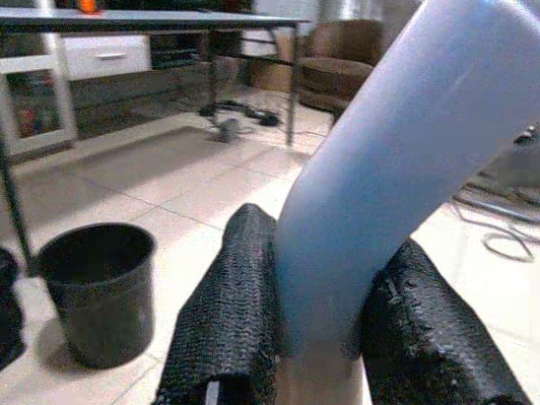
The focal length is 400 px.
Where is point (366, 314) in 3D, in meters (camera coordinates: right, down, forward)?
(0.017, 0.020, 0.071)

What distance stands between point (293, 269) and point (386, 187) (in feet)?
0.07

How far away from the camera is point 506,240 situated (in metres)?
1.39

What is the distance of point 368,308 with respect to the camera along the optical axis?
0.07 metres

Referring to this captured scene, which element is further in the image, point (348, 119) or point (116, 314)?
point (116, 314)

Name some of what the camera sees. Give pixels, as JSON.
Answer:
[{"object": "dustpan handle", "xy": [405, 161]}]

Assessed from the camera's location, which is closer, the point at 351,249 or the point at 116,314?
the point at 351,249

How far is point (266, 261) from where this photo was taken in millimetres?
73

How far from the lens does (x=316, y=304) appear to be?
0.07 meters

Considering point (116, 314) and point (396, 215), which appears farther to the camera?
point (116, 314)

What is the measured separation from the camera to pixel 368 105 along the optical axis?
0.07m

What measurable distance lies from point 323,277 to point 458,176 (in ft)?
0.09

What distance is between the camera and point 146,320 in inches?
34.23

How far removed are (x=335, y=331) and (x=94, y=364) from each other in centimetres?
90.9

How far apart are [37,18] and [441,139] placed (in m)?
1.09

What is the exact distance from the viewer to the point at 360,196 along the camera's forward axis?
0.07 metres

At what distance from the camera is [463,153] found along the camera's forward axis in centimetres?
6.2

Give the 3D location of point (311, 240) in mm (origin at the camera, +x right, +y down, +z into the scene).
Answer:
(7, 7, 70)
